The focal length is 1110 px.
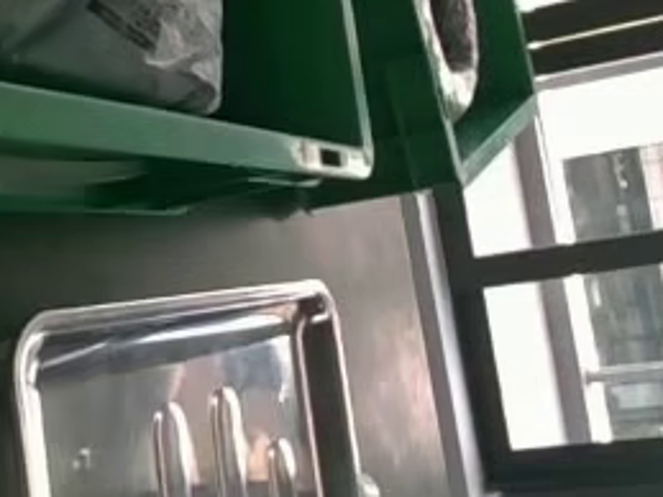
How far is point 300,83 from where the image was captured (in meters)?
0.47

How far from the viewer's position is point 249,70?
0.47 meters

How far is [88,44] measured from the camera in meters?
0.37

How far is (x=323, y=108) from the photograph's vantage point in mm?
466
